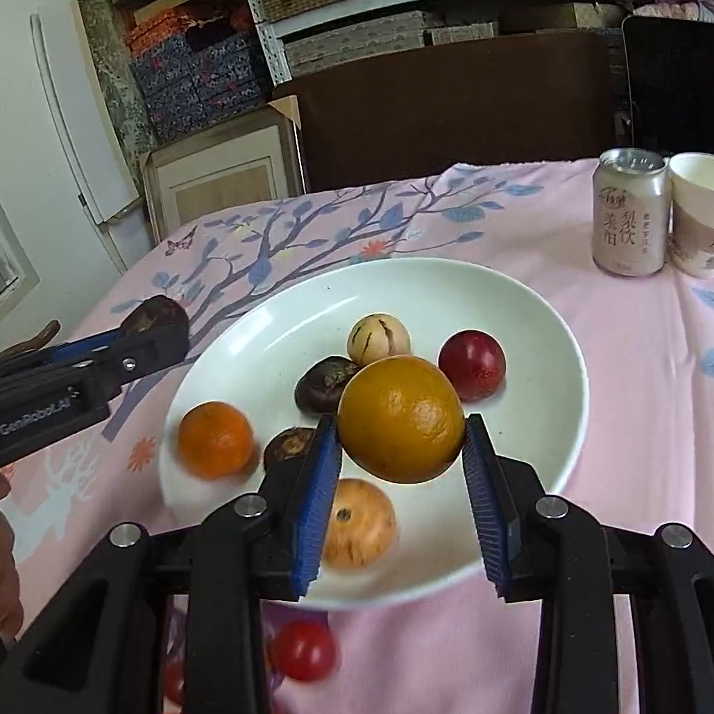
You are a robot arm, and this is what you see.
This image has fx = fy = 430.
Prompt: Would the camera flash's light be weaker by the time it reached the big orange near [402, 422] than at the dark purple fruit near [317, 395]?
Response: No.

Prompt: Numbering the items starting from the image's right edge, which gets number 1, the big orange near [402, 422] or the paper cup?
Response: The paper cup.

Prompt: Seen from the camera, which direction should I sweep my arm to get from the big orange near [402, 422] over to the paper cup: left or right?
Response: Right.

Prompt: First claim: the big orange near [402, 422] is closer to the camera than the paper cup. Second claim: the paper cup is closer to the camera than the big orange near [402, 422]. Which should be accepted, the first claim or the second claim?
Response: The first claim.

